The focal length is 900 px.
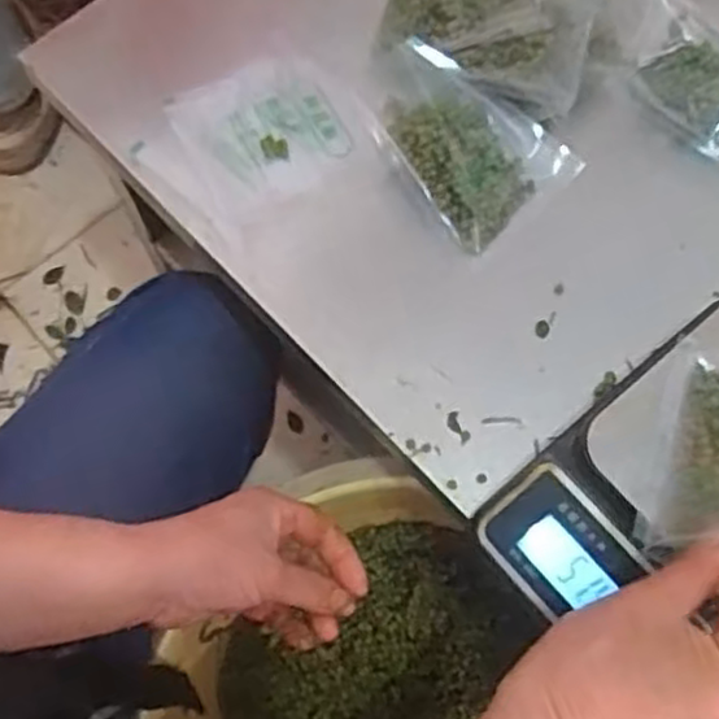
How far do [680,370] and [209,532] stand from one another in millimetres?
266

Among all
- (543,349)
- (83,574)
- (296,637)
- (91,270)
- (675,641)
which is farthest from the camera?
(91,270)

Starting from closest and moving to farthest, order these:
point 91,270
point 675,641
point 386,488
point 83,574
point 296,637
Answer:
1. point 675,641
2. point 83,574
3. point 296,637
4. point 386,488
5. point 91,270

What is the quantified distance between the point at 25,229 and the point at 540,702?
0.958m

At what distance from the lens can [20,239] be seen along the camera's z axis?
3.699 feet

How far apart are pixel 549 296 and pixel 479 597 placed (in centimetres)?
24.4

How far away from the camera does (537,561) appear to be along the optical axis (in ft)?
1.588

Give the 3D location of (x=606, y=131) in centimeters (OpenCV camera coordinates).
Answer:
(16.5, -15.2, 60.6)

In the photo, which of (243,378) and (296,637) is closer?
(296,637)

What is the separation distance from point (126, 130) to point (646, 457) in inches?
15.24

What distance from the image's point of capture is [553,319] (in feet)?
1.832

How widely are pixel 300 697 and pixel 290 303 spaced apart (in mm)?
295

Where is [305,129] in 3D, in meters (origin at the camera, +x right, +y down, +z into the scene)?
(-0.036, -0.154, 0.602)

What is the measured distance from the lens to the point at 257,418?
2.201 ft

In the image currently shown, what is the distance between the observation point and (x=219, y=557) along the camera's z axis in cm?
45.5

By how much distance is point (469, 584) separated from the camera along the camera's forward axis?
0.670 m

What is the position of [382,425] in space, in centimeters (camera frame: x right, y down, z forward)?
(1.3, 3.9, 52.5)

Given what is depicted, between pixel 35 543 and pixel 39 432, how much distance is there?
0.579 feet

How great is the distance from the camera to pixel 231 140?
59.7cm

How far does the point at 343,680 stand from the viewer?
0.646 meters

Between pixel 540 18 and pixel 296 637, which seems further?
pixel 540 18

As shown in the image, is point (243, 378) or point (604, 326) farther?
point (243, 378)

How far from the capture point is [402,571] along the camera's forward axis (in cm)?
67.0
